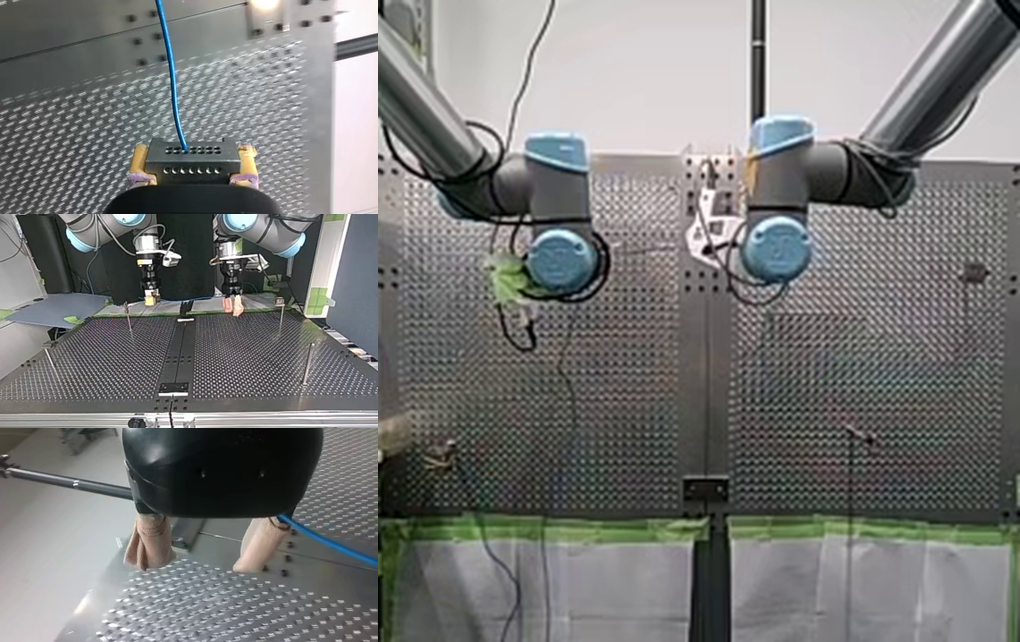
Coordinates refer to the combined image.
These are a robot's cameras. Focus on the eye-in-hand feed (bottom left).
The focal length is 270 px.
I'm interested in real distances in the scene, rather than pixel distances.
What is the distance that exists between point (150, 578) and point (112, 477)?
151.1cm

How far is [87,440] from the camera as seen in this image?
7.171ft

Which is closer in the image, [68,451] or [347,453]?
[347,453]

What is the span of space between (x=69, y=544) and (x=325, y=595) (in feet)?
4.617

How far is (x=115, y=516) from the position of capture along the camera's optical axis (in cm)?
161.3

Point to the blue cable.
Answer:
(329, 544)

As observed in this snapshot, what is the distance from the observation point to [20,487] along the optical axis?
1.936 m

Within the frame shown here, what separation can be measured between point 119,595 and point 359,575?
1.193 feet

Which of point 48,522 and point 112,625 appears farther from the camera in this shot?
point 48,522

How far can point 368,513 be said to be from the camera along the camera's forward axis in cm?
47.8

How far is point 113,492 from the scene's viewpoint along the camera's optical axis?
0.668 meters

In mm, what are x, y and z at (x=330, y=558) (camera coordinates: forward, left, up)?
(425, -216, -24)

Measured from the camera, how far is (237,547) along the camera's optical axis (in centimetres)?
46.3

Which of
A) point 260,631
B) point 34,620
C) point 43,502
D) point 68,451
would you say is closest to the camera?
point 260,631

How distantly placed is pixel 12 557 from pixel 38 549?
14.3 centimetres

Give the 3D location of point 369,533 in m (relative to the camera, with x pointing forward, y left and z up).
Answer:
(0.450, -0.294, 0.016)

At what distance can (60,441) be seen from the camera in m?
2.229

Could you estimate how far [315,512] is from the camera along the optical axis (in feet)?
1.630
